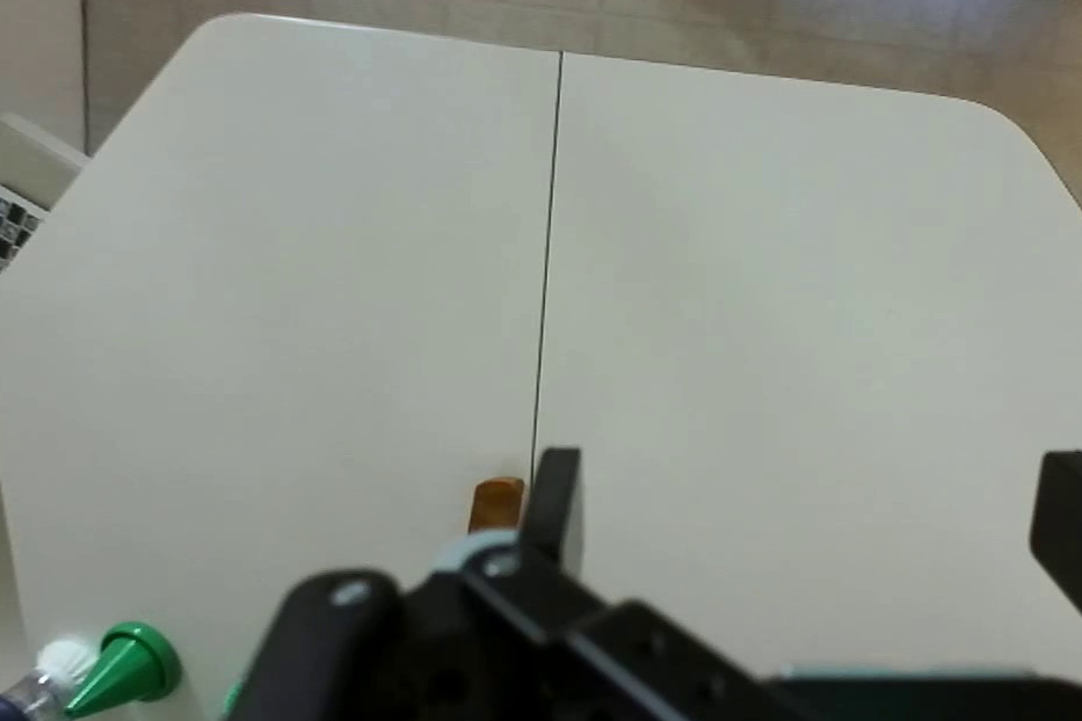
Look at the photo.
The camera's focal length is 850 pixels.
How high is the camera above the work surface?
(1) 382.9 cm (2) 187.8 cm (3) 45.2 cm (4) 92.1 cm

3

